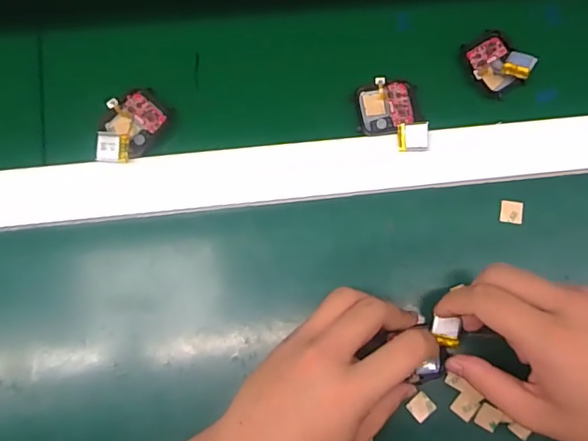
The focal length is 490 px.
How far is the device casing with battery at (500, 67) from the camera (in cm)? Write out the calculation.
Endpoints: (482, 88), (535, 56)
Physical size ≈ 4.5 cm
Size in pixels = √((535 - 482)² + (88 - 56)²) = 62 px
Distance from the camera = focal length × physical size / size in pixels = 490 × 4.5 / 62 = 35.6 cm
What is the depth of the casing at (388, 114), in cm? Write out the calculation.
Endpoints: (401, 80), (401, 151)
Physical size ≈ 5.1 cm
Size in pixels = 151 - 80 = 71 px
Distance from the camera = focal length × physical size / size in pixels = 490 × 5.1 / 71 = 35.2 cm
